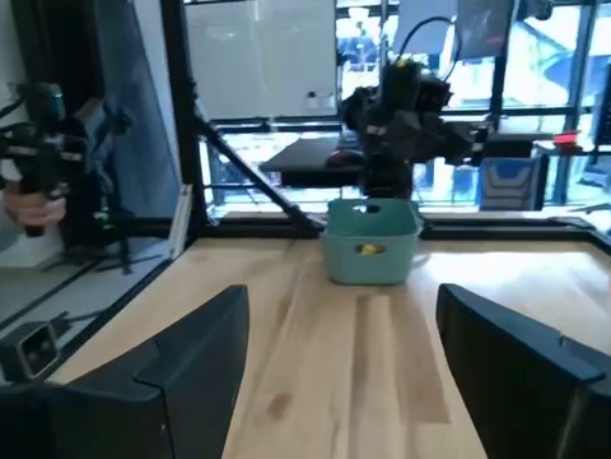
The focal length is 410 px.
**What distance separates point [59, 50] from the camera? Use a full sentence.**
Seen from the camera, point [59, 50] lies at a depth of 242.8 cm.

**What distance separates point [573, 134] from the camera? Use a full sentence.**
Seen from the camera, point [573, 134] lies at a depth of 223.9 cm.

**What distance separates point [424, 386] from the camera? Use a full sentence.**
Seen from the camera, point [424, 386] lies at a depth of 40.2 cm.

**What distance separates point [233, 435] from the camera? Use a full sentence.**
Seen from the camera, point [233, 435] lies at a depth of 35.3 cm.

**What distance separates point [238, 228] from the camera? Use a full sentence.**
Seen from the camera, point [238, 228] lies at a depth of 82.3 cm.

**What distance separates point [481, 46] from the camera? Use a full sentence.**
Seen from the camera, point [481, 46] lies at a depth of 113.6 cm.

